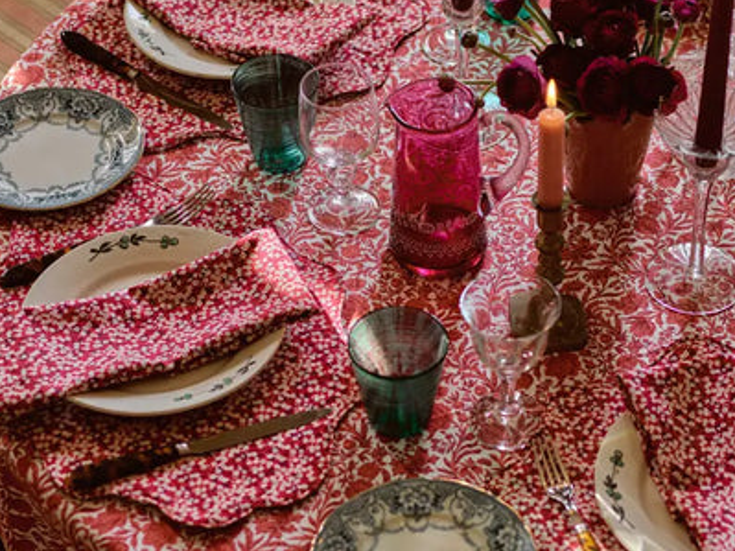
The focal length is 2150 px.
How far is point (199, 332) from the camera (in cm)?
192.7
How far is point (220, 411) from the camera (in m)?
1.89
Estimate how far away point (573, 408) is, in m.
1.88
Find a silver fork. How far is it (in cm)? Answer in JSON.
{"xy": [159, 220], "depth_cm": 207.4}
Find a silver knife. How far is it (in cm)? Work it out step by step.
Position in the image: (185, 448)
Edge pixels: (69, 481), (328, 410)
Span in the image = sqrt((328 - 69)**2 + (481 - 410)**2) = 269 px
Real span ~ 22.8 cm
Depth = focal length * real span / span in the image = 2150 * 22.8 / 269 = 182.2 cm
